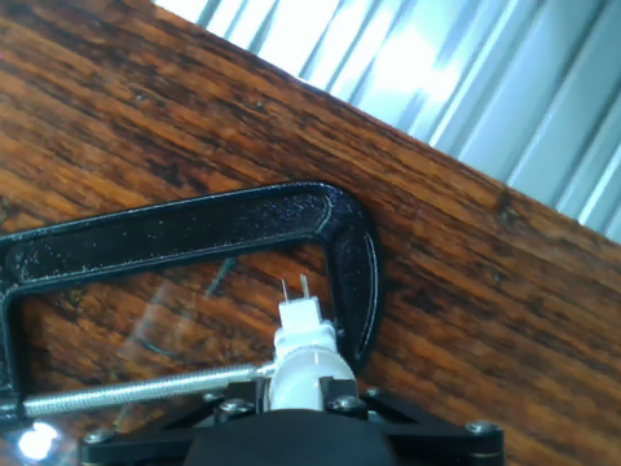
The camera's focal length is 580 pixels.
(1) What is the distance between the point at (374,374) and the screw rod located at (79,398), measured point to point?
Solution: approx. 20.5 cm
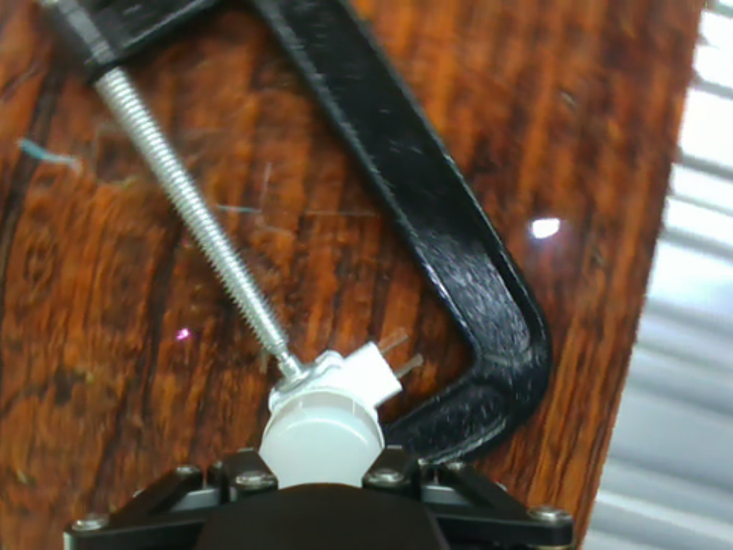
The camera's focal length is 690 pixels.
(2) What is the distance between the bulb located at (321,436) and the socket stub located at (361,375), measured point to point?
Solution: approx. 12.9 cm
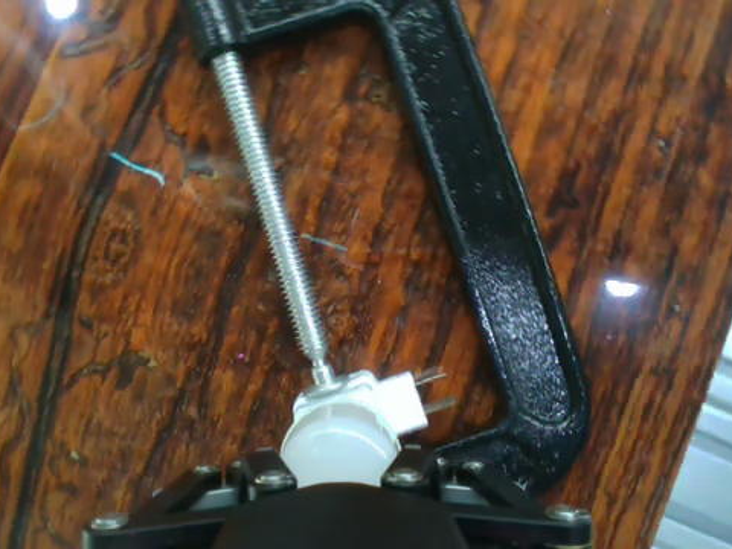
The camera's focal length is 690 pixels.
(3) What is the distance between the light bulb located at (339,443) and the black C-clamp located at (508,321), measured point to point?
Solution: approx. 15.0 cm
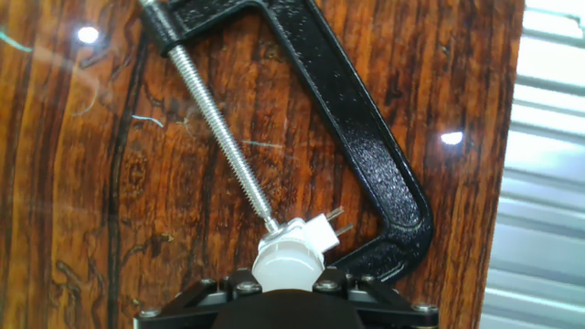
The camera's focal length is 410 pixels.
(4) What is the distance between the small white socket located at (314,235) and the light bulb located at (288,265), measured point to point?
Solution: approx. 12.2 cm
